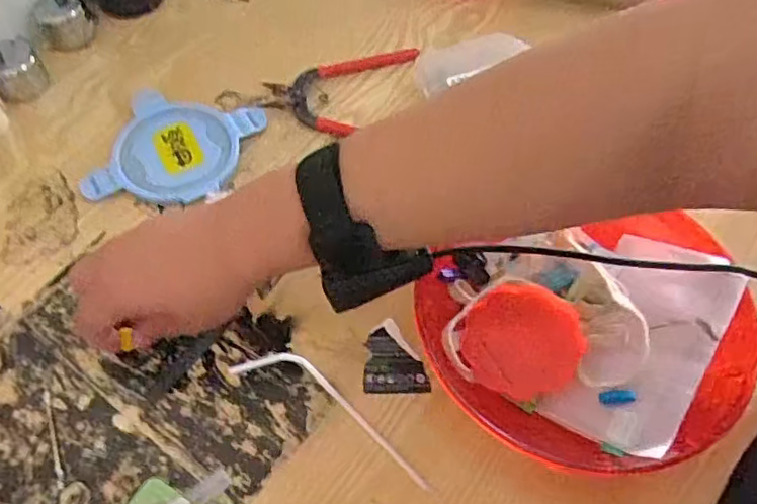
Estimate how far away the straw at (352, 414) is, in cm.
38.3
